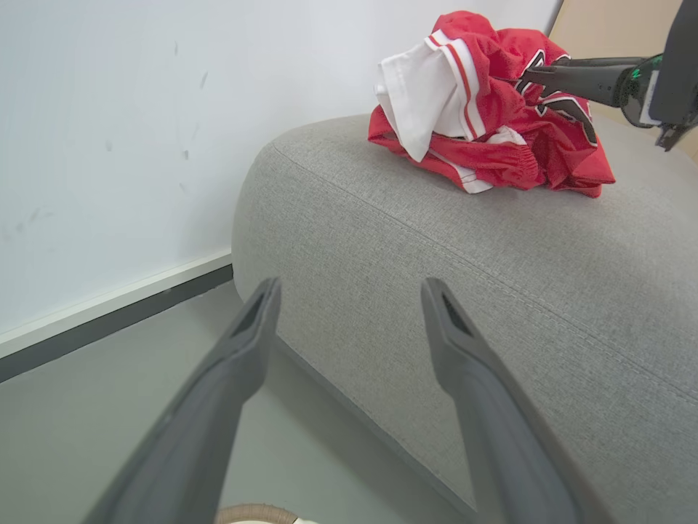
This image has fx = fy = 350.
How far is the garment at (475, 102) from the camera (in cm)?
31.8
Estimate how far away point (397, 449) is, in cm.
39.3
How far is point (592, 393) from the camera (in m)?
0.25
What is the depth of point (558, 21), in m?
1.08
